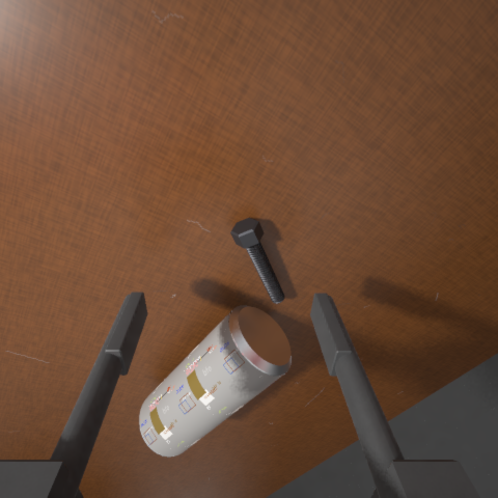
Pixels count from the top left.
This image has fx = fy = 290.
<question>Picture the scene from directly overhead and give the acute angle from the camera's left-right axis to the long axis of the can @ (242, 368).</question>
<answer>Roughly 52 degrees</answer>
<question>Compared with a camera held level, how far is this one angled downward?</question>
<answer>Roughly 55 degrees</answer>
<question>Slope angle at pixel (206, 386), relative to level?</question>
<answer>Roughly 43 degrees</answer>
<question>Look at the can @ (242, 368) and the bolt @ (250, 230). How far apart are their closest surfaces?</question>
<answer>Roughly 0.6 inches</answer>
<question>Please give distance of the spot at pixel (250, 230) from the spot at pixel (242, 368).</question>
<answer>Roughly 3.3 inches</answer>
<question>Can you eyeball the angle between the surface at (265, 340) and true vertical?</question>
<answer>Roughly 0 degrees</answer>
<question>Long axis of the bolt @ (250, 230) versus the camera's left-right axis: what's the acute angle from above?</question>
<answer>Roughly 69 degrees</answer>
